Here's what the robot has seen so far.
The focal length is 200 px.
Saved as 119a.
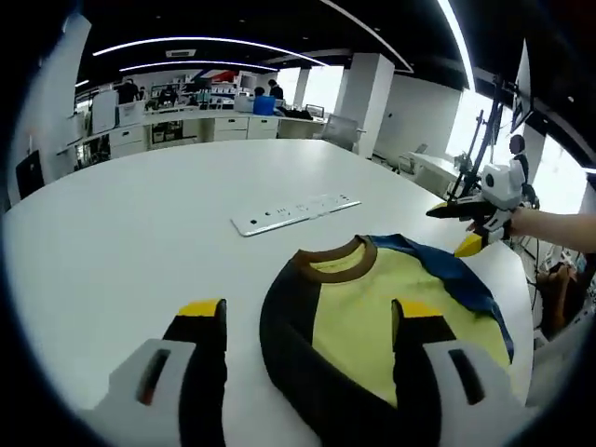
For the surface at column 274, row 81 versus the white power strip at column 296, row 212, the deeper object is the surface at column 274, row 81.
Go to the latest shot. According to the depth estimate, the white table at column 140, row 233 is 22.7 cm from the camera.
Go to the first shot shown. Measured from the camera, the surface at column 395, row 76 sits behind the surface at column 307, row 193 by 348.7 cm.
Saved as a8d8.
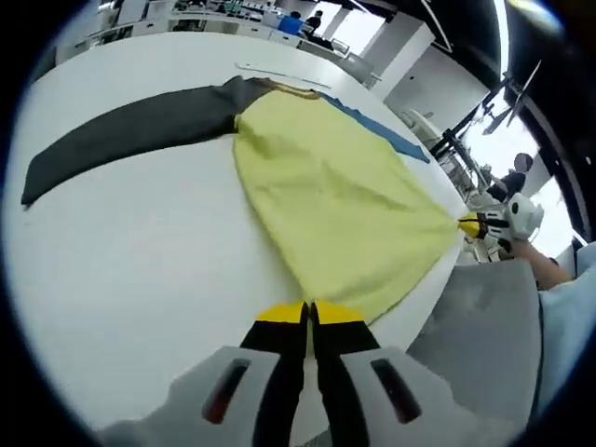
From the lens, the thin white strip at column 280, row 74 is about 39.1 cm away.
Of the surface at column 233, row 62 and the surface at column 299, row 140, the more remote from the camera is the surface at column 233, row 62.
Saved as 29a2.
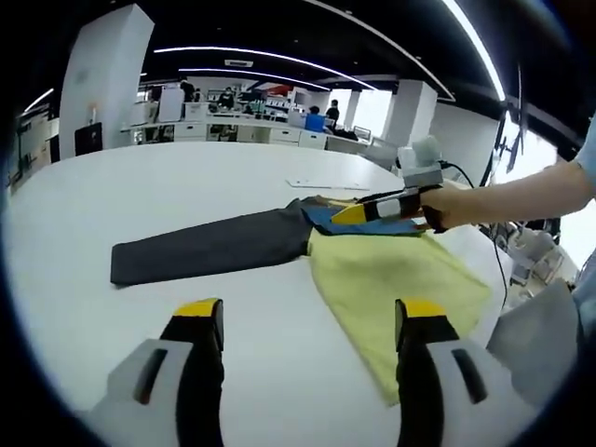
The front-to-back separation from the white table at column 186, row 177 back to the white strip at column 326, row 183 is 15.3 cm.
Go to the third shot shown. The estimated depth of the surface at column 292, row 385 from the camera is 13.1 cm.
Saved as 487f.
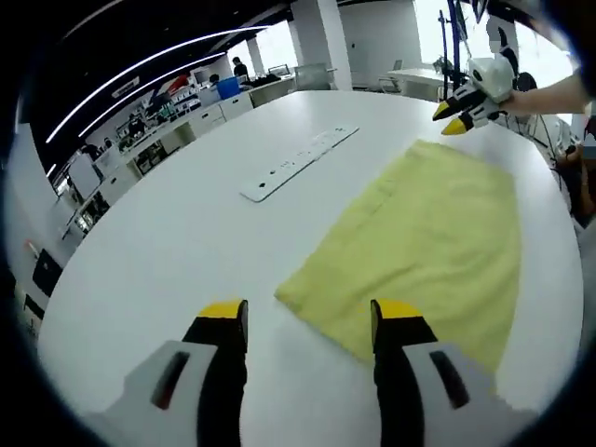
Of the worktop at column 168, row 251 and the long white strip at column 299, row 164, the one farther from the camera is the long white strip.
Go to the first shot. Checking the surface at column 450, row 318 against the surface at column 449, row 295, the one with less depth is the surface at column 450, row 318.
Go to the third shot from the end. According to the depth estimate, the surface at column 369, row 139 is 36.5 cm from the camera.
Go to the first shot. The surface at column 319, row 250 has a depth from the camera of 28.8 cm.
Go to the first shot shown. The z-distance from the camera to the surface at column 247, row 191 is 39.6 cm.
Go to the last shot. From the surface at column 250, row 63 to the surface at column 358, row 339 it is 705.6 cm.
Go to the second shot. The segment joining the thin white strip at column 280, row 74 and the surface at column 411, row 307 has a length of 53.7 cm.
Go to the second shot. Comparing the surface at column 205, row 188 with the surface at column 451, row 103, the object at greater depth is the surface at column 451, row 103.
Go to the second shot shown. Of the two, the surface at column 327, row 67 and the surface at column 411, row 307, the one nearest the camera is the surface at column 411, row 307.
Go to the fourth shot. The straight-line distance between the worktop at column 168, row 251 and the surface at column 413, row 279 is 31.9 cm.
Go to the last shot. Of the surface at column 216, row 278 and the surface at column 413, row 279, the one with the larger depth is the surface at column 216, row 278.
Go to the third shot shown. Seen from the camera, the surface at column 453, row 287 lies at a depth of 28.2 cm.
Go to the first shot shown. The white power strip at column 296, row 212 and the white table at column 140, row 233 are 28.2 cm apart.
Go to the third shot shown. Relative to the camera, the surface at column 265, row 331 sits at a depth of 17.7 cm.
